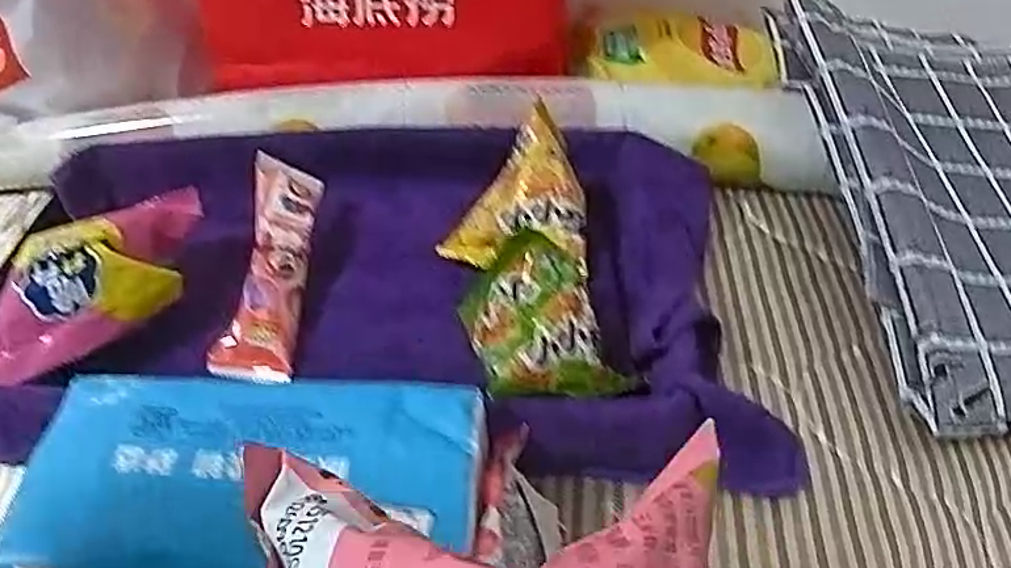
Operator: Counting the green packet at (531,325) and the blue tissue pack, how many lie further left in the image than the blue tissue pack: none or one?
Robot: None.
Operator: If this image were mirrored left-to-right, would the blue tissue pack then be to the right or left of the green packet at (531,325)?
Robot: Right.
